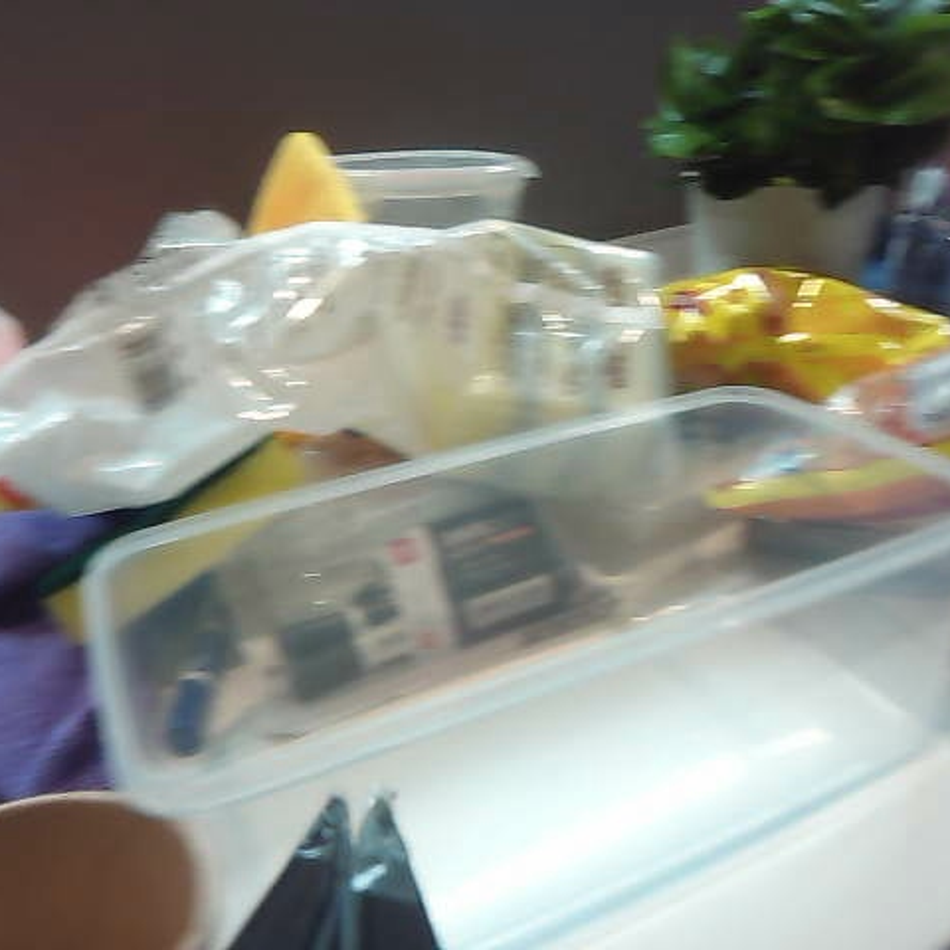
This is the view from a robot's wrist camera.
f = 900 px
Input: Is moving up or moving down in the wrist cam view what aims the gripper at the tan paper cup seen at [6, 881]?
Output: down
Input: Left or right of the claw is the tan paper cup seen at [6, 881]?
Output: left
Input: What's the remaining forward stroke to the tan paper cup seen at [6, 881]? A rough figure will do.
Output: 7 centimetres
